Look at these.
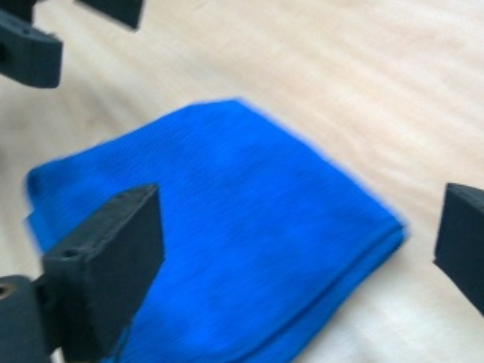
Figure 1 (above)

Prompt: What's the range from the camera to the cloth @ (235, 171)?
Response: 19.7 cm.

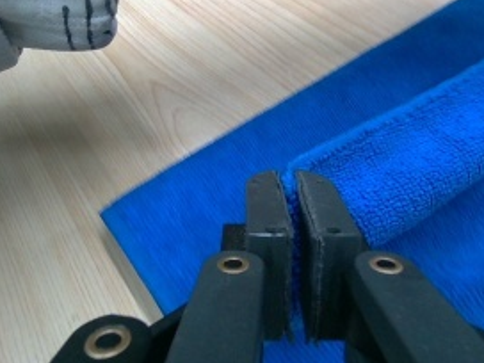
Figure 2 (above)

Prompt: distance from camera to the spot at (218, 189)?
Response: 18.2 cm.

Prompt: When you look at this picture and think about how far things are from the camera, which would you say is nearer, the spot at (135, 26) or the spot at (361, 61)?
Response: The spot at (361, 61).

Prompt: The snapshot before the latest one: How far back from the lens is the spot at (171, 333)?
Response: 15.4 cm.

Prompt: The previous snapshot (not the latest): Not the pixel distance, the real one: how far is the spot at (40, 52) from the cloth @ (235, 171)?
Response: 10.5 cm.

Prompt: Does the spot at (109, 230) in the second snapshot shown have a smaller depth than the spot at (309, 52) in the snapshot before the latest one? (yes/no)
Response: Yes.

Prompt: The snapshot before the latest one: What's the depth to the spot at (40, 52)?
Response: 14.5 cm.

